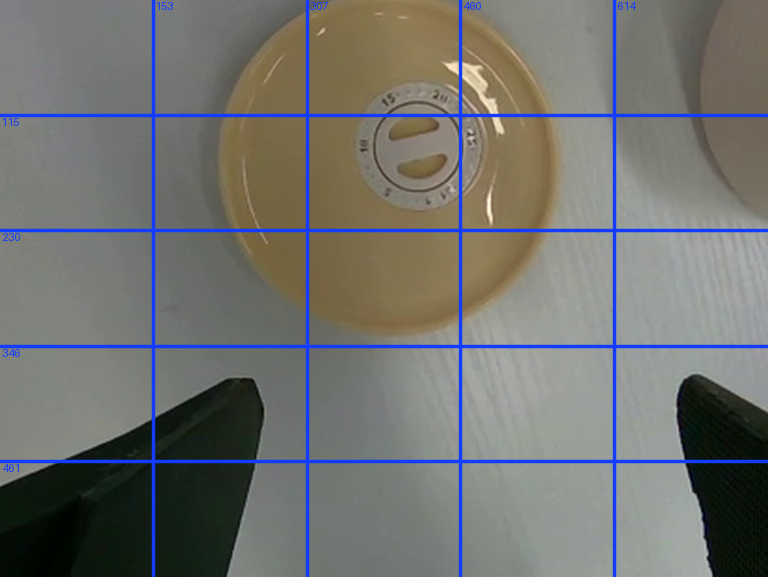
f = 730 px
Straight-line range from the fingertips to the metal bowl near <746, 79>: 15 cm.
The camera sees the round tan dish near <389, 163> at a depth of 25 cm.
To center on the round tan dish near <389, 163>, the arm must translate left.
